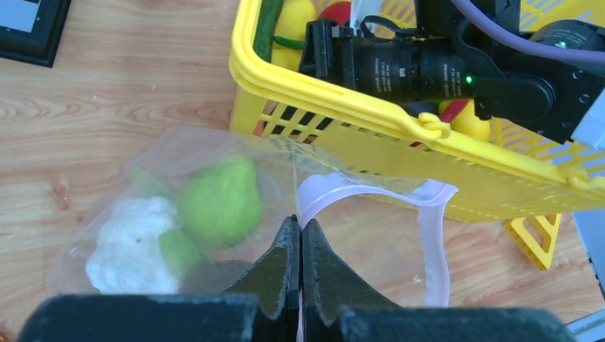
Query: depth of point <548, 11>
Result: 507 millimeters
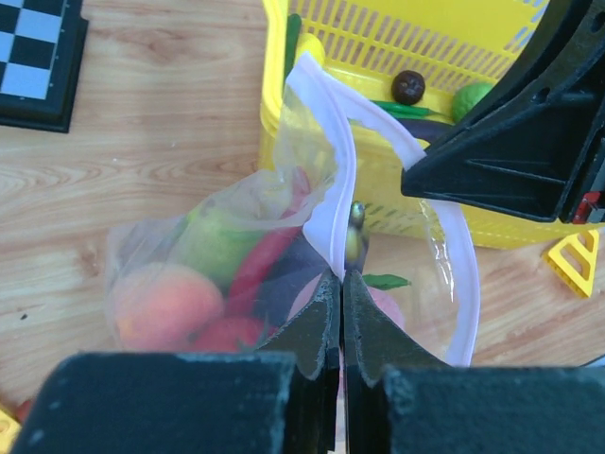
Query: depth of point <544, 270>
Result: 595 millimeters
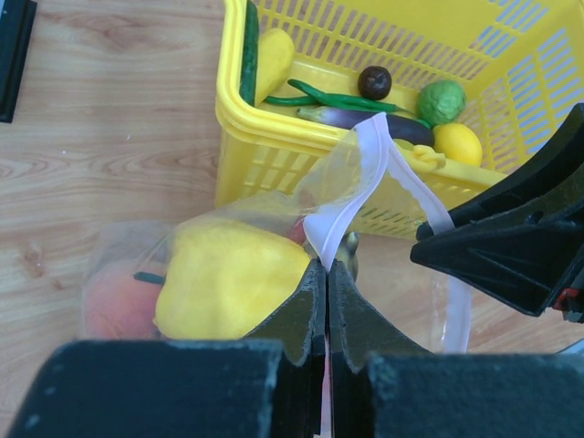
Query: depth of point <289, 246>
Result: 240 millimeters
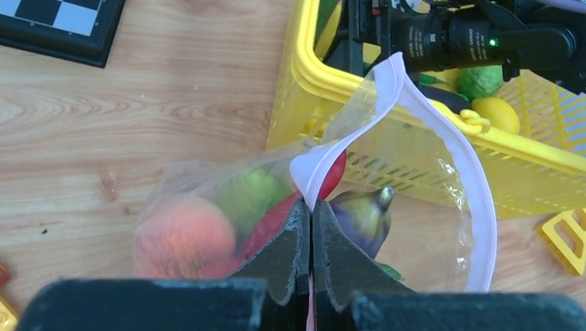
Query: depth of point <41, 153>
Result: 419 millimeters
